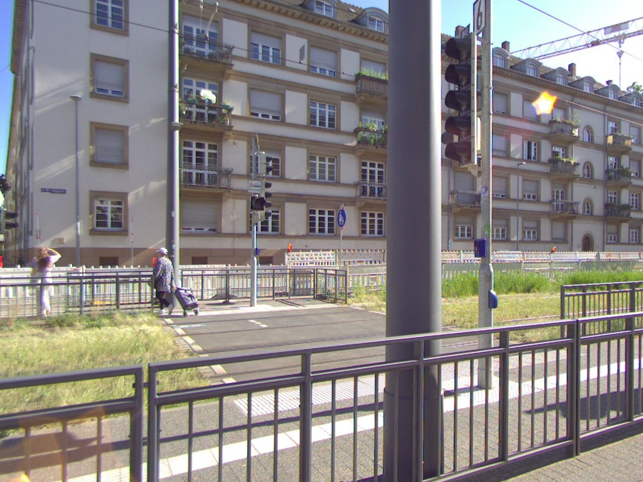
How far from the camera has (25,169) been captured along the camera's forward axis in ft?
82.7

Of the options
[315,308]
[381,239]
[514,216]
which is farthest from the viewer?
[514,216]

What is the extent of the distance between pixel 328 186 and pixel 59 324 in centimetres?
1982

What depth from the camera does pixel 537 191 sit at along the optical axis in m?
35.7

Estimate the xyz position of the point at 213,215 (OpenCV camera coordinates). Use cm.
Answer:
(-584, -130, 2483)

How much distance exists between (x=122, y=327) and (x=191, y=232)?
52.7 ft

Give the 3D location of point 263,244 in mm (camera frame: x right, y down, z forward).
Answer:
(-3301, 204, 25727)

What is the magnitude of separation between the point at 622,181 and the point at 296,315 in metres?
42.4

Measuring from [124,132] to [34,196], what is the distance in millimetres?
4853

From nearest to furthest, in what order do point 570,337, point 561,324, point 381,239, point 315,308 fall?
1. point 381,239
2. point 570,337
3. point 561,324
4. point 315,308

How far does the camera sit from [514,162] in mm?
34607

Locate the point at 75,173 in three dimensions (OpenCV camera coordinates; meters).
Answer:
(-11.48, -3.02, 21.95)

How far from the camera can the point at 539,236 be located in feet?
117

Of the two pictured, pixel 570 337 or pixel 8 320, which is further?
pixel 8 320

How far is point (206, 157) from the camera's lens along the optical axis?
25.1m

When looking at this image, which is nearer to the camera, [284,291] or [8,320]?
[8,320]

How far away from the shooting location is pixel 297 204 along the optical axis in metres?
26.7

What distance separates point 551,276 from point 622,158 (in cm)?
3016

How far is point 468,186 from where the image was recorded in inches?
1287

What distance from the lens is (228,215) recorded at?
81.8 feet

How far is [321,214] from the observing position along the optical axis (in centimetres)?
2743

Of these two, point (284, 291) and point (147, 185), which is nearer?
point (284, 291)

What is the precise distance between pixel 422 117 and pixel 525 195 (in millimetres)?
36715
